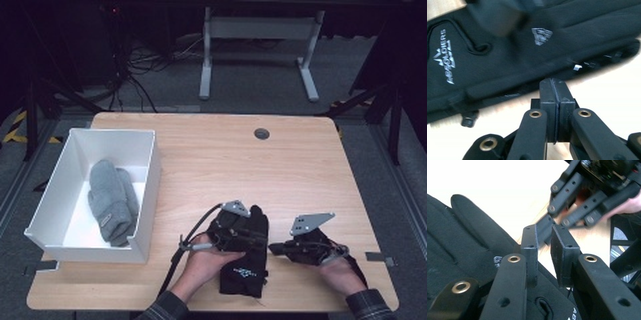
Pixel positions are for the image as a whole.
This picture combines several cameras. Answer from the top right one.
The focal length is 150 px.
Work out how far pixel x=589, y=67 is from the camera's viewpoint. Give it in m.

Around 0.123 meters.

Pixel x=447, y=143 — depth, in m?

0.118 meters, roughly.

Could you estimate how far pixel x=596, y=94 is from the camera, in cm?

Looks like 11.4 centimeters.

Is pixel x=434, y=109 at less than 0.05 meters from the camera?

No.

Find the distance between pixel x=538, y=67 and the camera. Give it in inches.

That's 4.5 inches.

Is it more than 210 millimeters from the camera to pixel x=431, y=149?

No.

